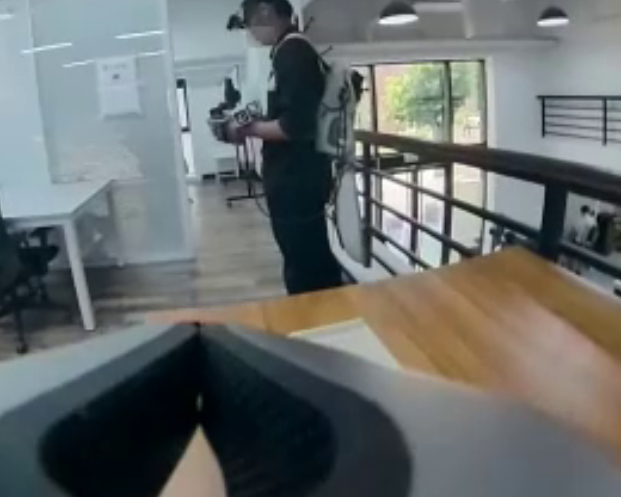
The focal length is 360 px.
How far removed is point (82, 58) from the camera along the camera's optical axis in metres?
2.066

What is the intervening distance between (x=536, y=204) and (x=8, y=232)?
693.2 cm

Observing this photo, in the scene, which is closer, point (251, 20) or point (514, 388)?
point (514, 388)

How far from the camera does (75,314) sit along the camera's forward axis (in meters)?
2.083

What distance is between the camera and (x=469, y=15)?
180.16 inches

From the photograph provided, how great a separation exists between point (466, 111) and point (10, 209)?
7266 millimetres

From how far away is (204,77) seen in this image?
4616 millimetres

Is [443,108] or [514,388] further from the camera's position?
[443,108]

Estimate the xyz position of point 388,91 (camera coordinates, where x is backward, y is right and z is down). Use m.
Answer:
(-6.200, 1.499, -2.713)

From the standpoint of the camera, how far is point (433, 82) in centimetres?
632.5

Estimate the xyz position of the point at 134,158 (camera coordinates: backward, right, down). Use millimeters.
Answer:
(-2494, -1341, -657)

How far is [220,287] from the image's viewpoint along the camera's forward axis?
2.549m

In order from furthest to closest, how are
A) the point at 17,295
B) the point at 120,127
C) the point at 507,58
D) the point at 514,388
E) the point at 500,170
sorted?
the point at 507,58 → the point at 120,127 → the point at 17,295 → the point at 500,170 → the point at 514,388

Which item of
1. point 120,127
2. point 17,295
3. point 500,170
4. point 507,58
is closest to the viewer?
point 500,170

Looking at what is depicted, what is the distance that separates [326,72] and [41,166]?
7.808 ft

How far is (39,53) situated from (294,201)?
2344 mm

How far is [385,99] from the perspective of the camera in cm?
624.1

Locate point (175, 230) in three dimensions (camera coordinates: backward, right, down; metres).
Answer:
(-2.818, -1.084, -0.117)

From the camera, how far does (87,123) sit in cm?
227.1

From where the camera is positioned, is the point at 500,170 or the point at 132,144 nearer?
the point at 500,170

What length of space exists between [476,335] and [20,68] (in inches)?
123.69

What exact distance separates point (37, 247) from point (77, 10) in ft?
5.949

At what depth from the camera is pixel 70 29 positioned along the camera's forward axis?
194.5 centimetres
